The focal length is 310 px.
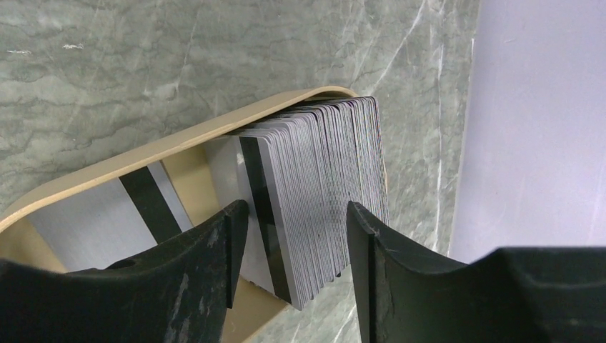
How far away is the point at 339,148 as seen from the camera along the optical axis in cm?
15.3

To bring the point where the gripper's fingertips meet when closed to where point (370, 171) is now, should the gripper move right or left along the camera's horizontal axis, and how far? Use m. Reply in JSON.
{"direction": "right", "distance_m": 0.040}

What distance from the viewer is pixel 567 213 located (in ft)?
1.031

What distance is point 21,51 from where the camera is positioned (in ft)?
0.391

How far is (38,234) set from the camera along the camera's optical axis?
0.126 meters

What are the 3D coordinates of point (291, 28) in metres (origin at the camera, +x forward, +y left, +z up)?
(0.189, 0.011, 0.086)

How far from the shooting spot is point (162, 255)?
0.083 metres

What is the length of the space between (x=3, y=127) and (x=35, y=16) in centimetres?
4.5

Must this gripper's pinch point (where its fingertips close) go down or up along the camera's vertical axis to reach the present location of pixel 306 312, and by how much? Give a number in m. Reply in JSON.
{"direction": "down", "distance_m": 0.089}

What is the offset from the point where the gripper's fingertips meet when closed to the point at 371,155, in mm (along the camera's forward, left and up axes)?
(19, -40, 27)

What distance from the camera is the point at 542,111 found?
1.066ft

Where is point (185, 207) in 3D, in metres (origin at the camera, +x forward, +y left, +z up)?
(0.161, 0.064, -0.020)

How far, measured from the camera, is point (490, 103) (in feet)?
1.197

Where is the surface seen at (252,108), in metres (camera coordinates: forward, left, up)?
(0.154, 0.028, 0.030)

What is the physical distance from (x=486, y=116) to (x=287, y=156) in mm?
329

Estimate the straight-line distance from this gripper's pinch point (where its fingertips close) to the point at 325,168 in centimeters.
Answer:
2.4

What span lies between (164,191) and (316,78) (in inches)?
4.64

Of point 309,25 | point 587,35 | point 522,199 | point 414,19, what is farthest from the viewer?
point 522,199

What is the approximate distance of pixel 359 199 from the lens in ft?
0.549

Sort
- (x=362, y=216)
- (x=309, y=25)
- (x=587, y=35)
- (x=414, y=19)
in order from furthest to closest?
(x=587, y=35) > (x=414, y=19) > (x=309, y=25) > (x=362, y=216)

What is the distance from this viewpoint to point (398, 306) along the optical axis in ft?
0.205

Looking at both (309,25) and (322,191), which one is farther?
(309,25)

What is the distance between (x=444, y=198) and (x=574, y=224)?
128mm

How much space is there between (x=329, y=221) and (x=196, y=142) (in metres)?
0.074

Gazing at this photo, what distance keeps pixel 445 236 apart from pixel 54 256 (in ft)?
1.120

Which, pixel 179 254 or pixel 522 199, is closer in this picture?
pixel 179 254

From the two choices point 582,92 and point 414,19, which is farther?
point 582,92
